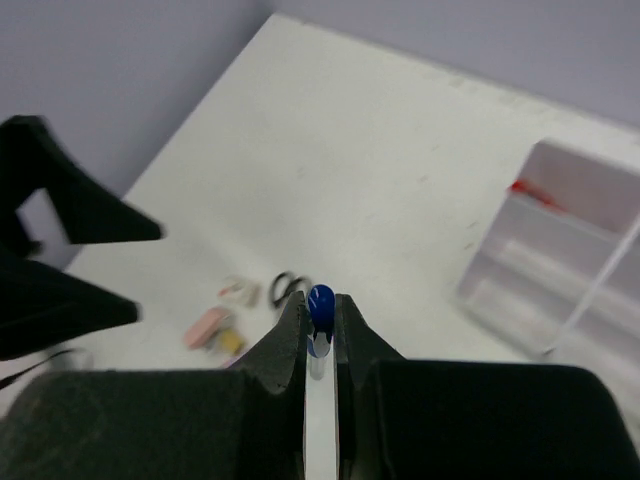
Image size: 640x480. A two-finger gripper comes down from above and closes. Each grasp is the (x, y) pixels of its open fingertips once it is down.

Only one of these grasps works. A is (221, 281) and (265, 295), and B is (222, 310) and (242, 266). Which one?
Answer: A

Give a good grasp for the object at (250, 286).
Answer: [[228, 275], [254, 310]]

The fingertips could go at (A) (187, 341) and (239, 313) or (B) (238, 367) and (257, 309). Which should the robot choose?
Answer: A

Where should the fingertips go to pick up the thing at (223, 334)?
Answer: [[208, 360], [225, 302]]

